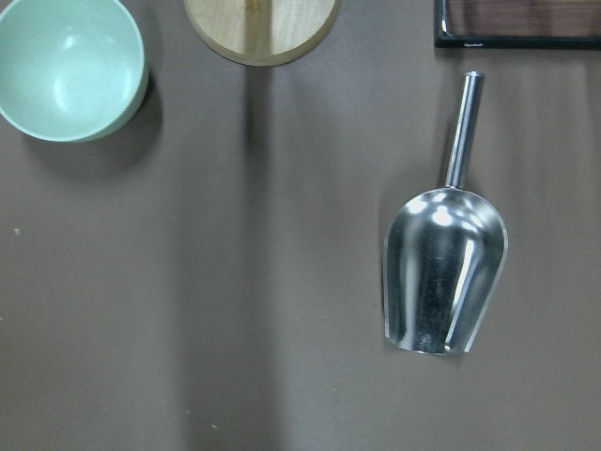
Depth of the spot at pixel (380, 164) from the viewer? Give it in inches. Roughly is fine. Tell me briefly.
About 16 in from the camera.

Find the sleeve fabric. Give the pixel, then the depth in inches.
I don't see the sleeve fabric anywhere in the frame.

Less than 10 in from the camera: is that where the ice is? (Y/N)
I don't see any ice in this image.

how far away is the spot at pixel (215, 113) from the camera in this shot
Give it in inches. Roughly is fine. Tell me briefly.
Maybe 16 in.

